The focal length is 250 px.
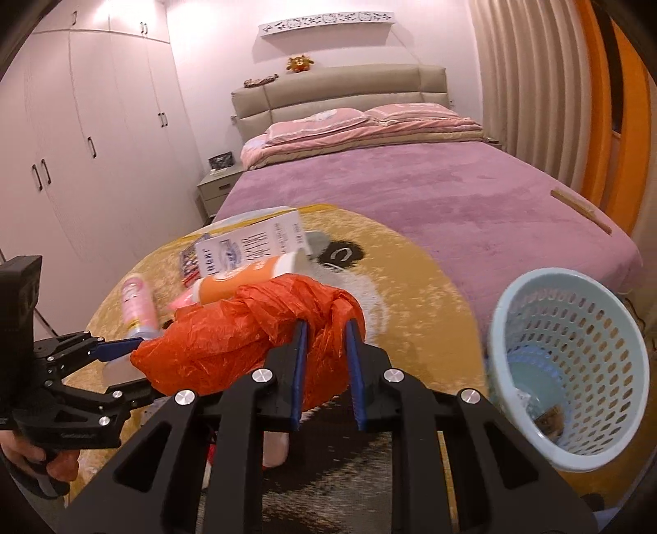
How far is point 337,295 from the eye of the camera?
5.28 inches

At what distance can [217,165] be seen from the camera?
6.964 ft

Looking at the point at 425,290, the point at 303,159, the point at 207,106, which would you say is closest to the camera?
the point at 425,290

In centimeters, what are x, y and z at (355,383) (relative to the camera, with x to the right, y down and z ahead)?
(0.9, 3.9, 7.9)

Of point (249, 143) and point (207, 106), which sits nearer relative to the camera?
point (249, 143)

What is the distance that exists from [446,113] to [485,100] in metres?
0.92

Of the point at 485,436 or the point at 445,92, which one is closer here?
the point at 485,436

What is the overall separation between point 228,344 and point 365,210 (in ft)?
2.42

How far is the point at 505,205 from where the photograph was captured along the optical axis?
0.70 m

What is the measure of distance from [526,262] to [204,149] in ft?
8.45

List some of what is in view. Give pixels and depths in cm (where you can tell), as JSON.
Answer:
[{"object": "pale blue perforated basket", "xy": [575, 369]}, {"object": "crumpled orange plastic bag", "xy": [246, 349], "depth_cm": 11.0}, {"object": "purple bed", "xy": [431, 192], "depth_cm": 83.0}]

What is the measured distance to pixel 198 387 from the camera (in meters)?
0.10

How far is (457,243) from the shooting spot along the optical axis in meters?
0.58

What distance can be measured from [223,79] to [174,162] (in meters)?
0.89

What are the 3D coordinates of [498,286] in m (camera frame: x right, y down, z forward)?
(0.364, 0.042, 0.452)

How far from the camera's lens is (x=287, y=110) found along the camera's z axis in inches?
69.08

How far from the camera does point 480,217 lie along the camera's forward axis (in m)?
0.66

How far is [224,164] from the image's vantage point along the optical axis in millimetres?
2119
